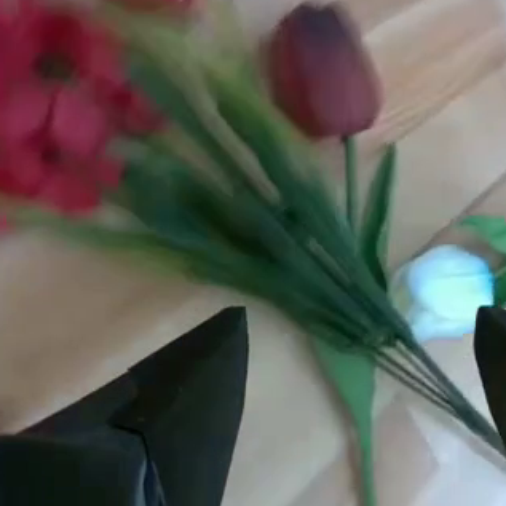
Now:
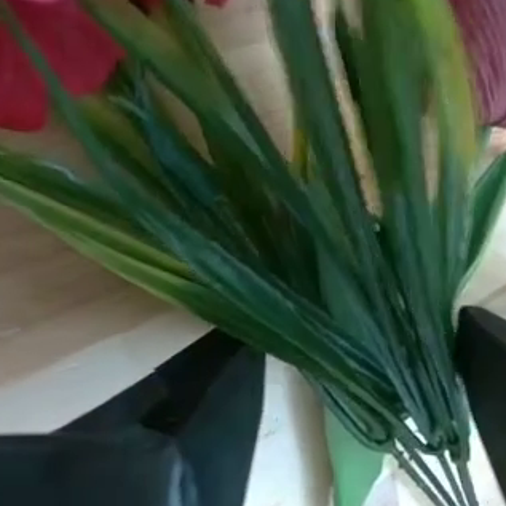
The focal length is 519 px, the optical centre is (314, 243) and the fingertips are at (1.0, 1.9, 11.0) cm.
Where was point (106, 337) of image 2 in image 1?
[162, 319]
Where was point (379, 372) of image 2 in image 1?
[328, 303]
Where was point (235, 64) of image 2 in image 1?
[178, 149]
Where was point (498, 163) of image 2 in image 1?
[385, 156]
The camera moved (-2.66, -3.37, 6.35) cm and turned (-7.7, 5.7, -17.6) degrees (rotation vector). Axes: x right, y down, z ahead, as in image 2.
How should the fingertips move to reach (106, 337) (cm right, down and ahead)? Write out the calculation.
Match in image 1: (162, 319)
Lens distortion: small
Without the rotation = (162, 319) rotated by (7.7, -5.7, 17.6) degrees = (100, 192)
Parallax in y = 192 - 337 = -145 px
Pixels from centre = 192 - 243 = -51 px
Depth = (focal length * move down - pixels from centre * move ahead) / parallax = (519 * (-3.37) - (-51) * 6.35) / (-145) = (-1749.03 - (-323.85)) / (-145) = -1425.18 / (-145) = 9.8 cm
Right of the camera = (x - centre x) * depth / focal length = (106 - 314) * 9.8 / 519 = -3.9 cm
Down from the camera = (y - centre y) * depth / focal length = (337 - 243) * 9.8 / 519 = 1.8 cm
From the fingertips = (right, down, depth) - fingertips = (-3.9, 1.8, 9.8) - (1.0, 1.9, 11.0) = (-4.9, -0.1, -1.2) cm
Between the fingers? maybe
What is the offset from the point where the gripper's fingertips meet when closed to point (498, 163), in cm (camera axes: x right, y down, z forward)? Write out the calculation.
Match in image 1: (385, 156)
Lens distortion: small
Without the rotation = (385, 156) rotated by (7.7, -5.7, 17.6) degrees = (369, 103)
Parallax in x = 369 - 498 = -129 px
Pixels from centre = 369 - 314 = 55 px
Depth = (focal length * move right - pixels from centre * move ahead) / parallax = (519 * (-2.66) - 55 * 6.35) / (-129) = (-1380.54 - 349.25) / (-129) = -1729.79 / (-129) = 13.4 cm
Right of the camera = (x - centre x) * depth / focal length = (498 - 314) * 13.4 / 519 = 4.8 cm
Down from the camera = (y - centre y) * depth / focal length = (163 - 243) * 13.4 / 519 = -2.1 cm
From the fingertips = (right, down, depth) - fingertips = (4.8, -2.1, 13.4) - (1.0, 1.9, 11.0) = (3.8, -4.0, 2.4) cm
Between the fingers? no
